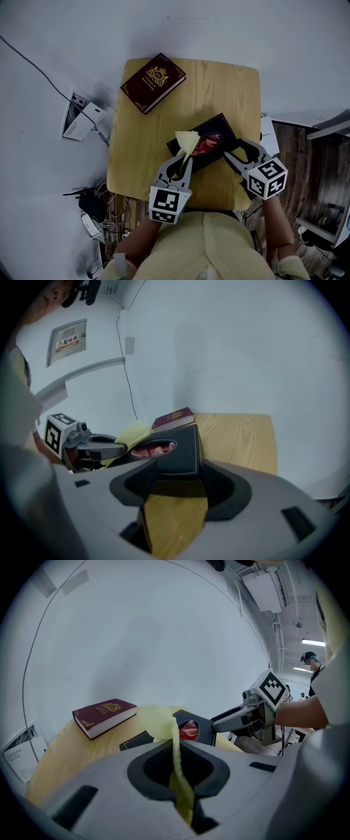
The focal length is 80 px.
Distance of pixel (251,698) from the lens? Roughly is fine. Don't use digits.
One hundred fifty-six millimetres

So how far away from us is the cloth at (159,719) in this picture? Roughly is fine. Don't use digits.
One hundred thirteen millimetres

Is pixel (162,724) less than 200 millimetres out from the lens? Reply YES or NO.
YES

